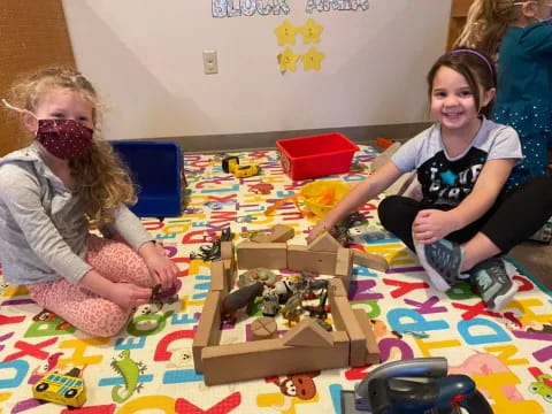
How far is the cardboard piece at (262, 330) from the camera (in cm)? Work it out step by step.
Opposite edges: (250, 328), (277, 329)
True size: about 4.7 cm
Size in pixels = sqrt((277 - 250)^2 + (329 - 328)^2) = 27 px
Focal length: about 430 px
Depth = focal length * true size / size in pixels = 430 * 4.7 / 27 = 74.9 cm
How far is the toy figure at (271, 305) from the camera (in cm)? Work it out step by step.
Opposite edges: (271, 289), (270, 316)
True size: about 5.2 cm
Size in pixels = sqrt((271 - 270)^2 + (316 - 289)^2) = 27 px
Depth = focal length * true size / size in pixels = 430 * 5.2 / 27 = 82.8 cm
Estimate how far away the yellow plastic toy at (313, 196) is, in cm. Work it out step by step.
Opposite edges: (265, 214), (350, 186)
True size: about 26.7 cm
Size in pixels = sqrt((350 - 265)^2 + (214 - 186)^2) = 89 px
Depth = focal length * true size / size in pixels = 430 * 26.7 / 89 = 129.0 cm
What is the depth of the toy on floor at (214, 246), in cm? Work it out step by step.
Opposite edges: (191, 258), (231, 229)
True size: about 12.4 cm
Size in pixels = sqrt((231 - 191)^2 + (258 - 229)^2) = 49 px
Depth = focal length * true size / size in pixels = 430 * 12.4 / 49 = 108.8 cm
